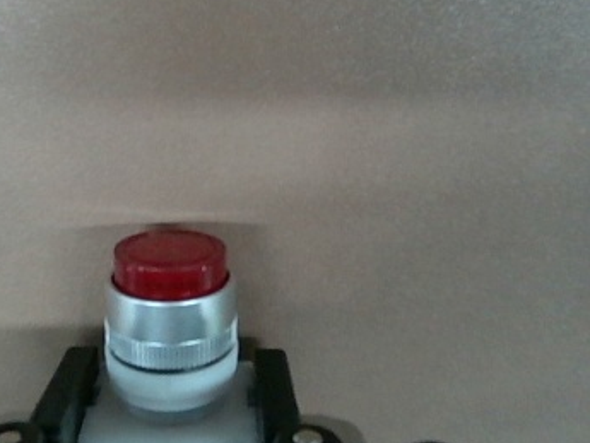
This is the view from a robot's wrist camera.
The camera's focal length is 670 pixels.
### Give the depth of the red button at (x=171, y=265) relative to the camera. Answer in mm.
It's about 127 millimeters away.

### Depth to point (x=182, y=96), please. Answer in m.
Roughly 0.143 meters.

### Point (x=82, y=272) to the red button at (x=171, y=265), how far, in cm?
That's roughly 3.7 centimeters.

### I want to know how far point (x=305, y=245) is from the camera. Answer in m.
Around 0.159 meters.

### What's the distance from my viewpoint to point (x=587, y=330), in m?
It's roughly 0.179 meters from the lens.

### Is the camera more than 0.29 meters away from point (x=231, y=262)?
No.

